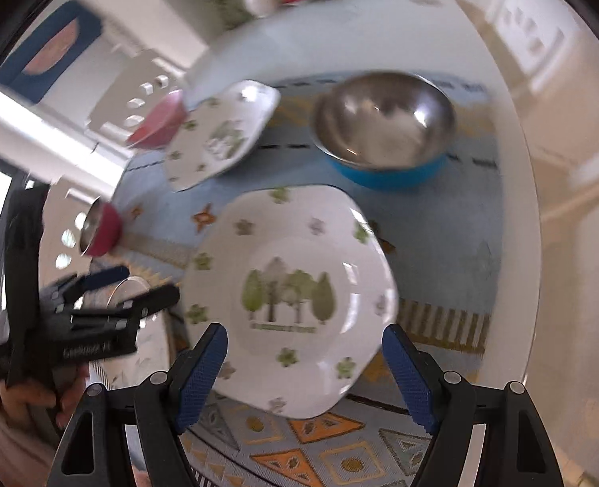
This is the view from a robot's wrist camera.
### please estimate depth for the counter near column 511, row 227
Answer in centimeters. Round it.
Approximately 15 centimetres

### Can you estimate how far the counter near column 511, row 227 is from the tree-printed plate near column 288, row 299, in centimeters? Round it.
Approximately 21 centimetres

### How long would a straight line from the spot at pixel column 141, row 282 to the spot at pixel column 345, row 344 be, in centimeters? Round it.
Approximately 28 centimetres

### Which is closer to where the photo was taken from, the spot at pixel column 345, row 344 or the tree-printed plate near column 288, row 299?
The spot at pixel column 345, row 344

### Tell me how far it is between the spot at pixel column 356, row 143 and the spot at pixel column 468, row 301. Answer in centimeters. Round it.
Approximately 16 centimetres

